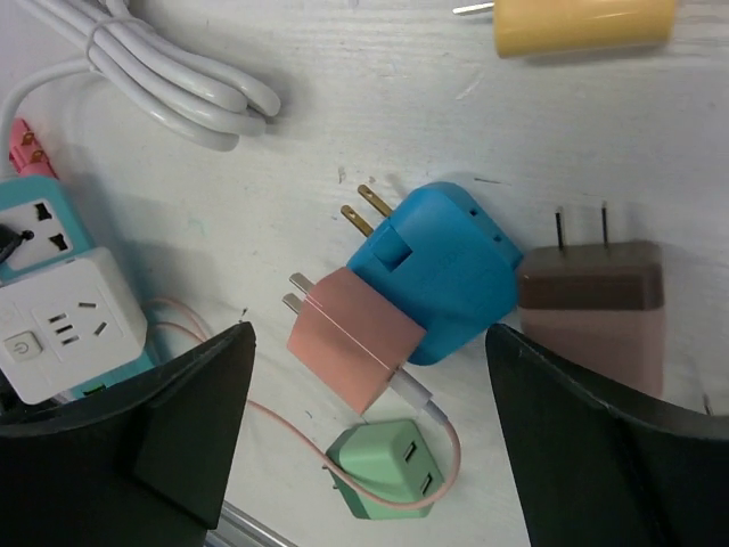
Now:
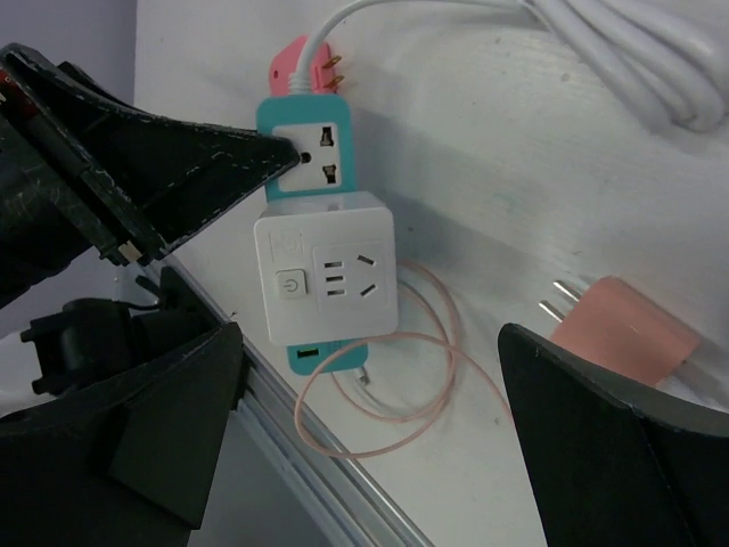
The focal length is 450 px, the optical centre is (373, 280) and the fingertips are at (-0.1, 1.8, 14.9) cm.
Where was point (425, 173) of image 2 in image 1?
[138, 217]
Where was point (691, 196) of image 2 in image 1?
[295, 184]
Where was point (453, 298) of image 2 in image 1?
[201, 316]
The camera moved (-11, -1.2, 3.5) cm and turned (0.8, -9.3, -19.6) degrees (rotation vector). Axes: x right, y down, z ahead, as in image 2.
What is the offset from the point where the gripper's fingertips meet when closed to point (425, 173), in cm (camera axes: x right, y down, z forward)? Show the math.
Same point in image 1: (138, 217)
Lens distortion: small
Without the rotation = (138, 217) rotated by (-0.8, 9.3, 19.6) degrees = (254, 169)
Shift in x = 254 - 425 = -171 px
Pixels from centre = 254 - 373 = -119 px
Depth = (focal length · move right - pixels from centre · move ahead) / shift = (450 · (-11) - (-119) · 3.5) / (-171) = (-4950 - (-416.5)) / (-171) = -4533.5 / (-171) = 26.5 cm
Right of the camera = (x - centre x) · depth / focal length = (425 - 373) · 26.5 / 450 = 3.1 cm
Down from the camera = (y - centre y) · depth / focal length = (173 - 280) · 26.5 / 450 = -6.3 cm
Offset = (right, down, depth) - fingertips = (3.1, -6.3, 26.5) - (-0.1, 1.8, 14.9) = (3.2, -8.1, 11.6) cm
If I closed now, would that point be between the fingertips? no
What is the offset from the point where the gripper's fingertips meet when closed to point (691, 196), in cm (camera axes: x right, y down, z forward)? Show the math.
Same point in image 1: (295, 184)
Lens distortion: small
Without the rotation = (295, 184) rotated by (-0.8, 9.3, 19.6) degrees = (403, 183)
Shift in x = 403 - 691 = -288 px
Pixels from centre = 403 - 373 = 30 px
Depth = (focal length · move right - pixels from centre · move ahead) / shift = (450 · (-11) - 30 · 3.5) / (-288) = (-4950 - 105) / (-288) = -5055 / (-288) = 17.6 cm
Right of the camera ≈ 12.7 cm
Down from the camera ≈ -3.3 cm
Offset = (right, down, depth) - fingertips = (12.7, -3.3, 17.6) - (-0.1, 1.8, 14.9) = (12.8, -5.1, 2.7) cm
If I closed now, would that point be between the fingertips? no
